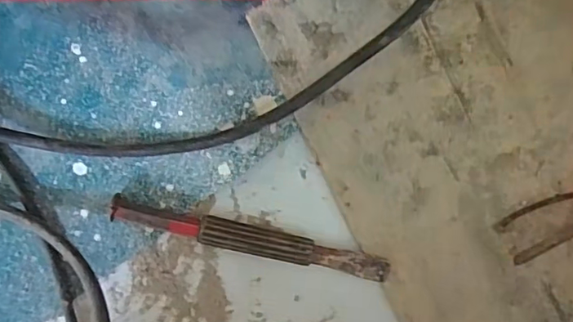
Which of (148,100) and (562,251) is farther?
(562,251)

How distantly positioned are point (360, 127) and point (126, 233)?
190mm

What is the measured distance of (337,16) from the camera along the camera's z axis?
0.373 metres

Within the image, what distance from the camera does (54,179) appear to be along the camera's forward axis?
38.0cm

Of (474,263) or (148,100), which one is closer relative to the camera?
(148,100)

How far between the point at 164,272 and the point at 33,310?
0.098 m

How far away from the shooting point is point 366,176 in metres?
0.396

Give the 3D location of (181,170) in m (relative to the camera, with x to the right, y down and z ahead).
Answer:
(-0.077, 0.007, 0.386)

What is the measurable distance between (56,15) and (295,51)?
0.549 feet

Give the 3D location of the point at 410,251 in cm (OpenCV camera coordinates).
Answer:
(9.6, 7.0, 40.7)

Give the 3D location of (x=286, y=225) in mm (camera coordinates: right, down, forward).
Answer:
(0, 50, 403)

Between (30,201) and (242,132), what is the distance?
16.2cm

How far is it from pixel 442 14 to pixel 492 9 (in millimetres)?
38

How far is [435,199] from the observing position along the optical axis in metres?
0.403

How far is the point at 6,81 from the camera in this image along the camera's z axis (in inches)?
14.45

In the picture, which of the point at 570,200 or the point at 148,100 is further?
the point at 570,200

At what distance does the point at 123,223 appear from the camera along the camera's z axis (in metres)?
0.387

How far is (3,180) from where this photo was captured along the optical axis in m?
0.377

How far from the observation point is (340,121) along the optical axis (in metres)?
0.388

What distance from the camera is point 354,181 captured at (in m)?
0.395

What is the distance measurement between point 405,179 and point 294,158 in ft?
0.281
